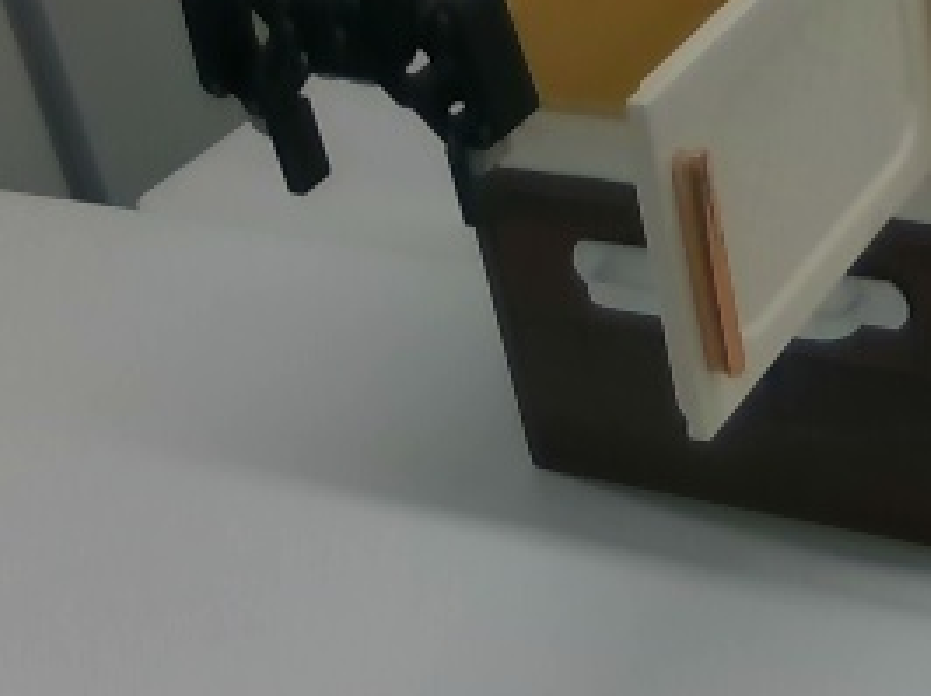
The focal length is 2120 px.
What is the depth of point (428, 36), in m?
0.84
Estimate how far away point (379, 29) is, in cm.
81.6
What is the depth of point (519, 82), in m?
0.82
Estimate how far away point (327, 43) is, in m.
0.83
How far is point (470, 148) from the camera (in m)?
0.84
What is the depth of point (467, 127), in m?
0.83
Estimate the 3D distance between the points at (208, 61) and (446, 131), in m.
0.12
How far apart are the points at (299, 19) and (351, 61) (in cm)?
2.7
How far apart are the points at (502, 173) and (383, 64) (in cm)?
6.6
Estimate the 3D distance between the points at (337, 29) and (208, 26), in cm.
7.7
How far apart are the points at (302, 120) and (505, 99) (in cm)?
11.5
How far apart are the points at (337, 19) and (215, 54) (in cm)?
8.1
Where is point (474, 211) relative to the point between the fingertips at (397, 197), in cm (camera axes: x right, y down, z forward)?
3.7, 0.9, -3.4
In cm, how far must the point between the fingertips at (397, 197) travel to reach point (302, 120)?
5.2
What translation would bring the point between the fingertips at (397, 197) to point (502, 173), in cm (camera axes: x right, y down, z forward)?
4.8, -0.6, -3.4
